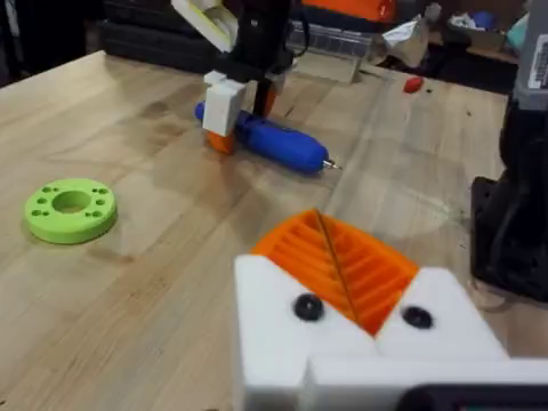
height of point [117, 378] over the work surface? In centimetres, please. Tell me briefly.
Its height is 0.0 cm.
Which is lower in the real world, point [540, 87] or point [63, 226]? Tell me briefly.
Point [63, 226] is lower.
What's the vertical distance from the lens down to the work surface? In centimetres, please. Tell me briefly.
The camera is at 28.6 cm.
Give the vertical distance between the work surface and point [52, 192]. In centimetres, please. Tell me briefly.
Its height is 2.1 cm.
